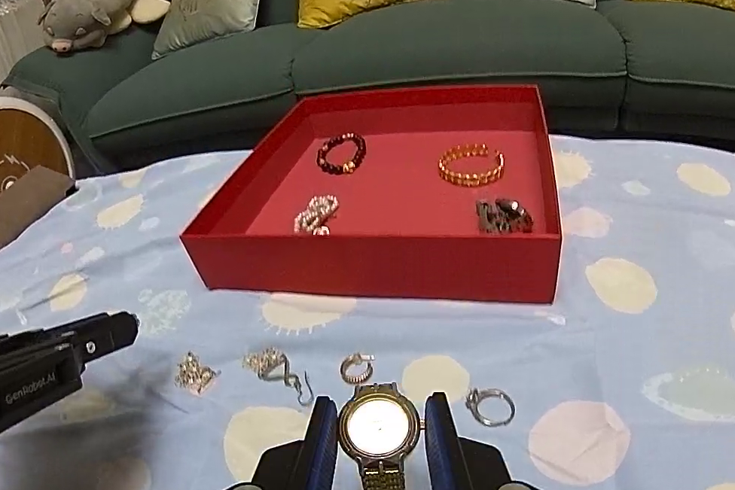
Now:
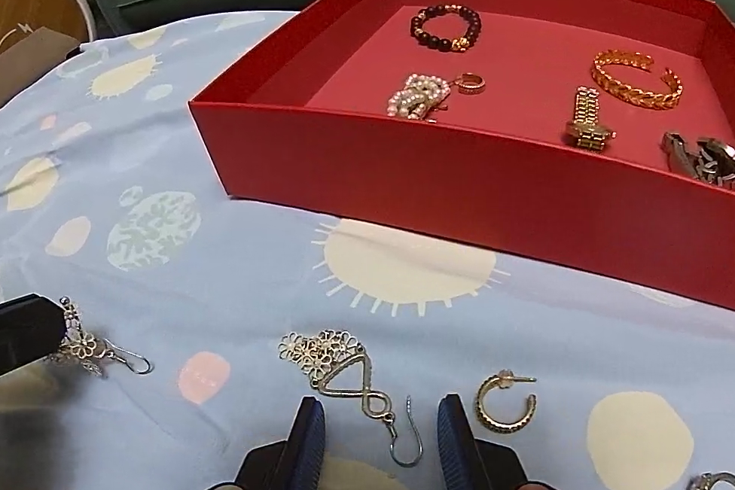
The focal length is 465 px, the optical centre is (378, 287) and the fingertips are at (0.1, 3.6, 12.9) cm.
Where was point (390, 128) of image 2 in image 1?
[296, 240]
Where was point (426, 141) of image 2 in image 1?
[318, 243]
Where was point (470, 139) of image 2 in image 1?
[344, 239]
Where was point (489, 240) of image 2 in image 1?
[351, 291]
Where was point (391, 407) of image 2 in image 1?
[298, 380]
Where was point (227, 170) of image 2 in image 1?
[205, 274]
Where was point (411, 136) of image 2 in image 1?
[309, 242]
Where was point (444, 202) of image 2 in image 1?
[331, 275]
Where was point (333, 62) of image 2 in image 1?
[266, 194]
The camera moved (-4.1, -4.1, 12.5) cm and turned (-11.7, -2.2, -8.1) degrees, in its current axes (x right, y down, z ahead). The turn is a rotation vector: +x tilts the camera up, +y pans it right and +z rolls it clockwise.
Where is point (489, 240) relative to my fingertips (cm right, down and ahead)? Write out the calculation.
Same point in image 1: (351, 291)
Lens distortion: small
Without the rotation = (351, 291) rotated by (11.7, 2.2, 8.1) degrees = (375, 193)
Disparity in x = 375 - 489 = -114 px
Pixels from centre = 375 - 378 = -3 px
Depth = (focal length · move right - pixels from centre · move ahead) / disparity = (465 · (-4.1) - (-3) · 12.5) / (-114) = (-1906.5 - (-37.5)) / (-114) = -1869 / (-114) = 16.4 cm
Right of the camera = (x - centre x) · depth / focal length = (489 - 378) · 16.4 / 465 = 3.9 cm
Down from the camera = (y - centre y) · depth / focal length = (240 - 287) · 16.4 / 465 = -1.7 cm
Offset = (right, down, depth) - fingertips = (3.9, -1.7, 16.4) - (0.1, 3.6, 12.9) = (3.8, -5.3, 3.5) cm
Between the fingers? no
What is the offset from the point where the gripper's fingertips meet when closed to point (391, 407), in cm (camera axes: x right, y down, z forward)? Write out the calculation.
Same point in image 1: (298, 380)
Lens distortion: small
Without the rotation = (298, 380) rotated by (11.7, 2.2, 8.1) degrees = (312, 273)
Disparity in y = 273 - 407 = -134 px
Pixels from centre = 273 - 287 = -14 px
Depth = (focal length · move down - pixels from centre · move ahead) / disparity = (465 · (-4.1) - (-14) · 12.5) / (-134) = (-1906.5 - (-175)) / (-134) = -1731.5 / (-134) = 12.9 cm
Right of the camera = (x - centre x) · depth / focal length = (391 - 378) · 12.9 / 465 = 0.4 cm
Down from the camera = (y - centre y) · depth / focal length = (407 - 287) · 12.9 / 465 = 3.3 cm
Offset = (right, down, depth) - fingertips = (0.4, 3.3, 12.9) - (0.1, 3.6, 12.9) = (0.3, -0.3, 0.0) cm
Between the fingers? yes
